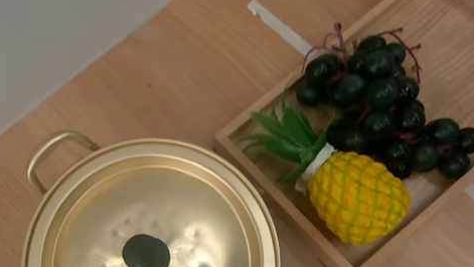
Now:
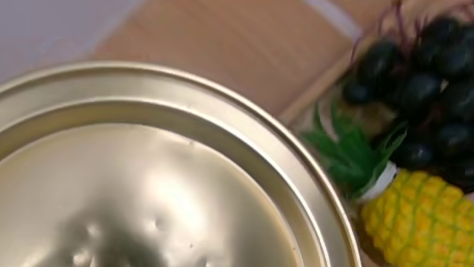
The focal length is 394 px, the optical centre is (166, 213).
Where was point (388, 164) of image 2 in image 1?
[327, 145]
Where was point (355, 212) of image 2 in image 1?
[303, 187]
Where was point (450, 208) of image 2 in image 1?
[373, 176]
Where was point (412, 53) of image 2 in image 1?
[348, 62]
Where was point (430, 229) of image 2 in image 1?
[356, 191]
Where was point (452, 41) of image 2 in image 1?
[375, 51]
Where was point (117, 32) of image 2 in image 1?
[118, 47]
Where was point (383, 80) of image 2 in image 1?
[325, 81]
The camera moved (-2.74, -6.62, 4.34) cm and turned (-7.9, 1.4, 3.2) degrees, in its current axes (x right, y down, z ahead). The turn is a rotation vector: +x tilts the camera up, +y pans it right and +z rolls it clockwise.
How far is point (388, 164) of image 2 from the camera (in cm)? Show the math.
In image 1: (327, 145)
Lens distortion: small
Corrected for the turn = (327, 145) rotated by (7.9, -1.4, -3.2) degrees = (316, 79)
Disparity in y = 79 - 164 = -85 px
Pixels from centre = 79 - 213 = -134 px
Depth = (focal length × move down - pixels from centre × move ahead) / disparity = (394 × (-6.62) - (-134) × 4.34) / (-85) = (-2608.28 - (-581.56)) / (-85) = -2026.72 / (-85) = 23.8 cm
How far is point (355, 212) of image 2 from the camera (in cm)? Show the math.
In image 1: (303, 187)
Lens distortion: small
Corrected for the turn = (303, 187) rotated by (7.9, -1.4, -3.2) degrees = (292, 125)
Disparity in y = 125 - 212 = -87 px
Pixels from centre = 125 - 213 = -88 px
Depth = (focal length × move down - pixels from centre × move ahead) / disparity = (394 × (-6.62) - (-88) × 4.34) / (-87) = (-2608.28 - (-381.92)) / (-87) = -2226.36 / (-87) = 25.6 cm
